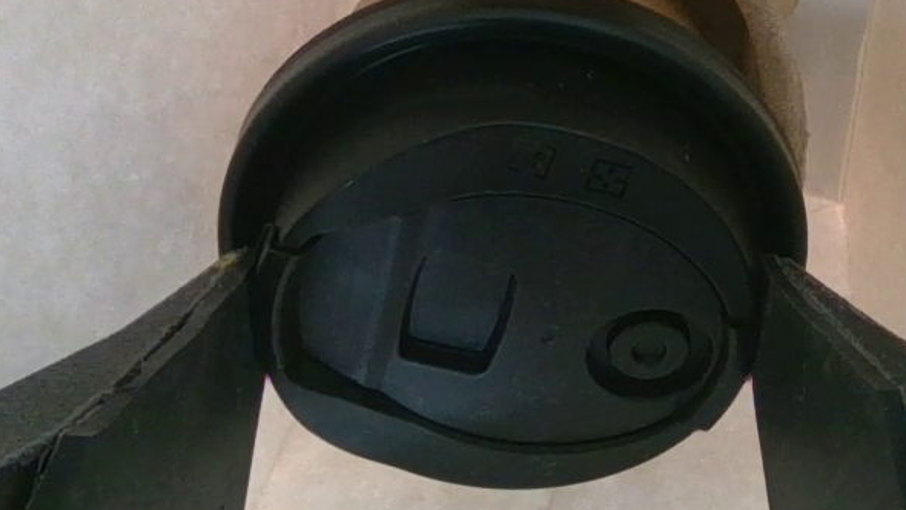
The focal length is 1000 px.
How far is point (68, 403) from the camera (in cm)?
9.0
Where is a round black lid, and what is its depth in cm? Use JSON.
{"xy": [510, 195], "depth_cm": 13.0}
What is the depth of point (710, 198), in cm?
13.1
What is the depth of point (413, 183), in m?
0.129
